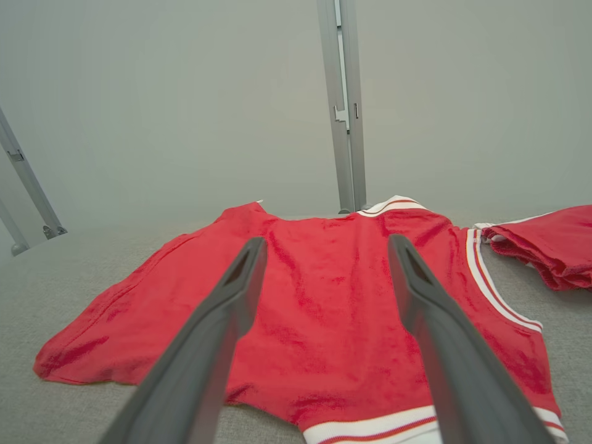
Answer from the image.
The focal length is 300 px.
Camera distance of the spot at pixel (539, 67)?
22.8 in.
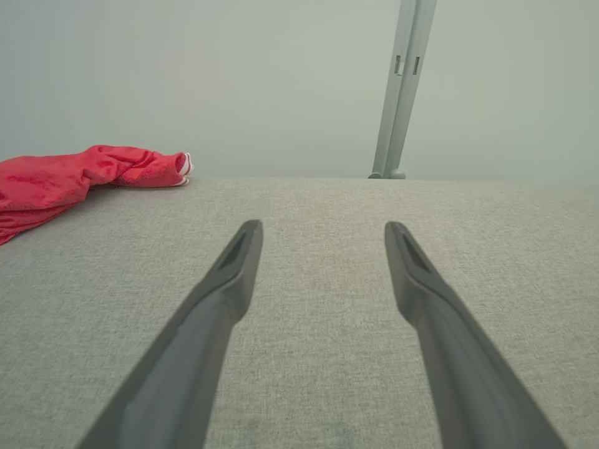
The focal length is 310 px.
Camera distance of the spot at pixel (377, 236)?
11.5 in.
